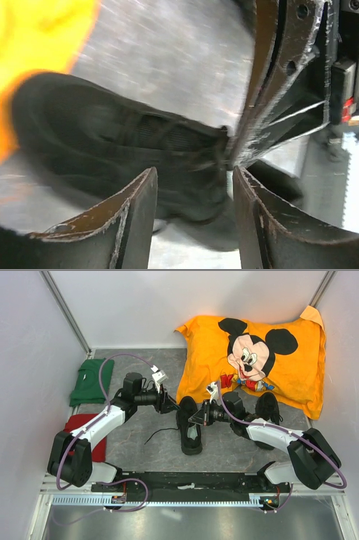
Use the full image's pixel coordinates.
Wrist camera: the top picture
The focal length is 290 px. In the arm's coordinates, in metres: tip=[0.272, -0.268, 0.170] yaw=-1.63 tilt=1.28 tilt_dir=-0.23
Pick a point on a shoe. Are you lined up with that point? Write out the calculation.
Shoe: at (122, 146)
Spot straight below the gripper: (116, 207)
Gap right in the image ≈ -0.018 m (as if seen from straight overhead; perspective puts the point's pixel right of the landing spot)
Gap up in the image ≈ 0.038 m
Image right, in the arm's axes = (cos(yaw), sin(yaw)) = (cos(-1.63), sin(-1.63)) = (-0.059, -0.998)
Image up, in the arm's axes = (-sin(yaw), cos(yaw)) = (0.998, -0.059)
Move = gap right × image right + gap up × image up = -0.018 × (-0.059, -0.998) + 0.038 × (0.998, -0.059) = (0.039, 0.016) m
Target = tip + move = (0.272, -0.268) + (0.039, 0.016) = (0.311, -0.252) m
Length of the move = √(0.039² + 0.016²) = 0.042 m
Lined up (within 0.02 m)? 0.042 ≥ 0.02, so no
